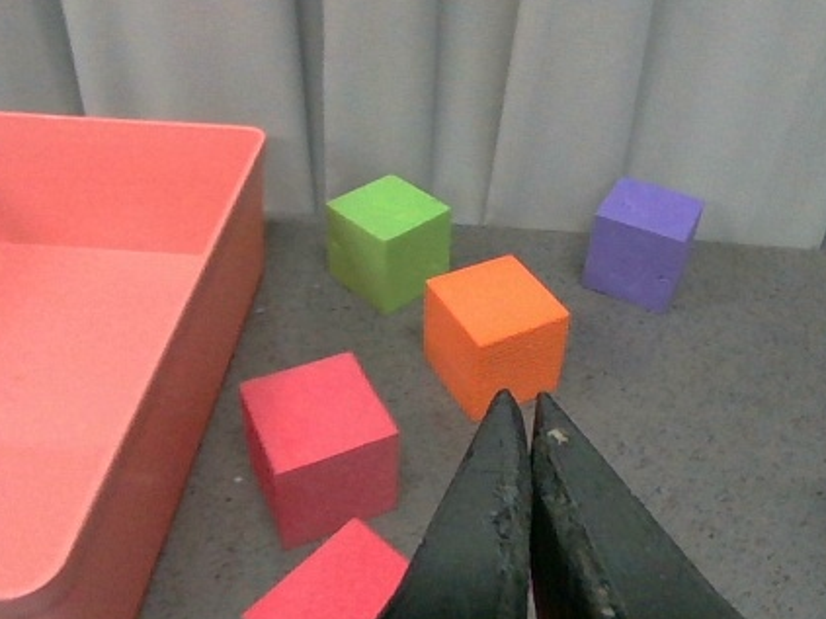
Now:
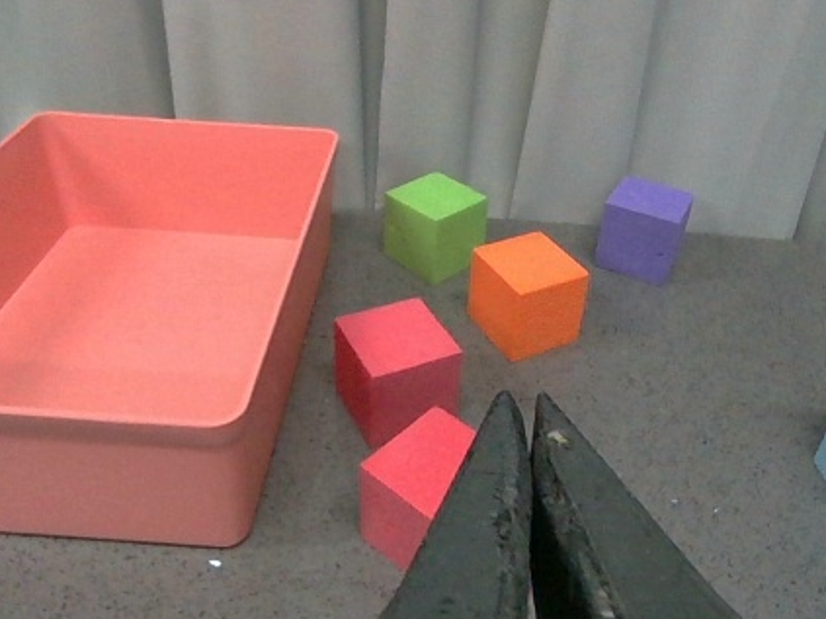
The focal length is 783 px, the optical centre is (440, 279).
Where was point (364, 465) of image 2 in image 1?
[247, 616]
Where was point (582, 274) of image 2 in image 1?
[561, 314]
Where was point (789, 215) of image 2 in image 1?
[818, 221]
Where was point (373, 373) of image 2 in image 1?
[278, 467]
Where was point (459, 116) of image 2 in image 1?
[420, 106]
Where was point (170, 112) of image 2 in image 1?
[80, 101]
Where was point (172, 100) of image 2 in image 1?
[81, 87]
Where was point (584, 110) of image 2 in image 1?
[571, 99]
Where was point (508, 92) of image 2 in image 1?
[480, 77]
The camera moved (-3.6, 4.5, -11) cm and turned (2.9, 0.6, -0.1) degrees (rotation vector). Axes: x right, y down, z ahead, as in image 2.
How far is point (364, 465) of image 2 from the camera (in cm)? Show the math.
Same point in image 1: (247, 616)
Lens distortion: small
With the camera's turn undone = (247, 616) rotated by (-2.9, -0.6, 0.1) degrees = (233, 665)
Shift in y = 665 - 465 = 200 px
Pixels from centre = 665 - 279 = 386 px
Depth = (focal length * move down - pixels from centre * move ahead) / shift = (783 * 4.5 - 386 * (-11)) / 200 = (3523.5 - (-4246)) / 200 = 7769.5 / 200 = 38.8 cm
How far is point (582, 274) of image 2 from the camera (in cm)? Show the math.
Same point in image 1: (561, 314)
Lens distortion: small
With the camera's turn undone = (561, 314) rotated by (-2.9, -0.6, 0.1) degrees = (553, 354)
Shift in y = 354 - 274 = 80 px
Pixels from centre = 354 - 279 = 75 px
Depth = (focal length * move down - pixels from centre * move ahead) / shift = (783 * 4.5 - 75 * (-11)) / 80 = (3523.5 - (-825)) / 80 = 4348.5 / 80 = 54.4 cm
